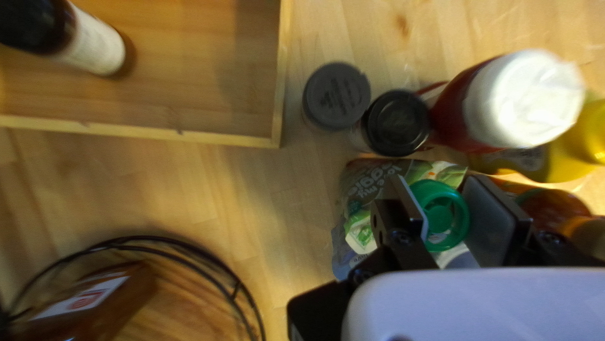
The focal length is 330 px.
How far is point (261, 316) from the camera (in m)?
0.333
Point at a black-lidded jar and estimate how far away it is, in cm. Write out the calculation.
Pixel: (397, 123)
Opposite edges: (372, 151), (420, 98)
Size in the image = sqrt((420 - 372)**2 + (151 - 98)**2) = 72 px
Physical size ~ 4.6 cm
Distance = focal length * physical size / size in the image = 330 * 4.6 / 72 = 21.1 cm
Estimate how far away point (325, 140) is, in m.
0.327
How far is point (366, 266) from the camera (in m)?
0.110
